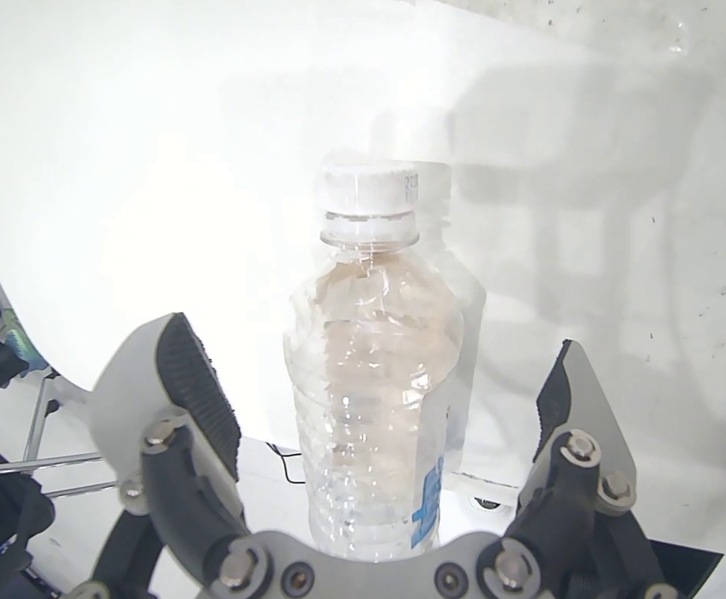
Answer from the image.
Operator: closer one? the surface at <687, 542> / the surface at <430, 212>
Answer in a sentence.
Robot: The closer one is the surface at <430, 212>.
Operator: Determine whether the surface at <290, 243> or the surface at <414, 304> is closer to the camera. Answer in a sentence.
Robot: That would be the surface at <414, 304>.
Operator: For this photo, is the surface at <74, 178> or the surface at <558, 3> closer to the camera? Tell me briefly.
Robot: Looks like the surface at <558, 3>.
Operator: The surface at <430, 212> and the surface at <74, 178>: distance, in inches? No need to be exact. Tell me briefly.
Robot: approx 7 inches
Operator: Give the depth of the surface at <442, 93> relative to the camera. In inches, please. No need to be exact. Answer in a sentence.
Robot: The camera is 5 inches from the surface at <442, 93>.
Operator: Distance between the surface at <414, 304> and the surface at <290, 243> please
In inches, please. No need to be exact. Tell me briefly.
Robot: Looks like 3 inches.
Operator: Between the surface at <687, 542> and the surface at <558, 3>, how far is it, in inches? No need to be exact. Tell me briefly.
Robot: Around 10 inches, point to point.
